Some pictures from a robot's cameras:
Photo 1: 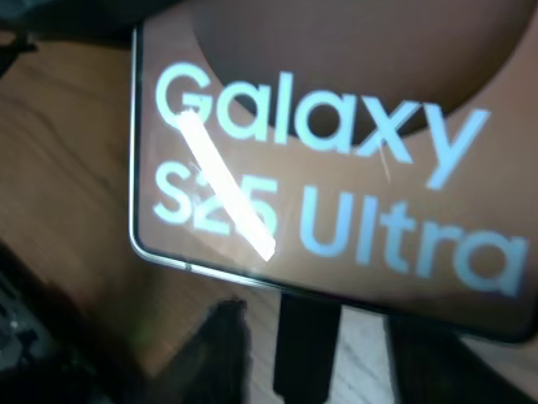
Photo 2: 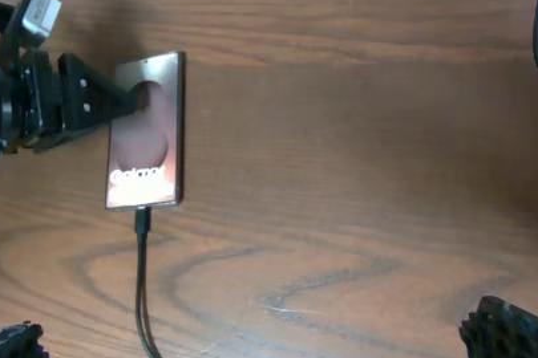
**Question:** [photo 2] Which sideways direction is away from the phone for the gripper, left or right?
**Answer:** Right

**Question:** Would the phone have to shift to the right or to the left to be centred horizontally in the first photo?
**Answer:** Left

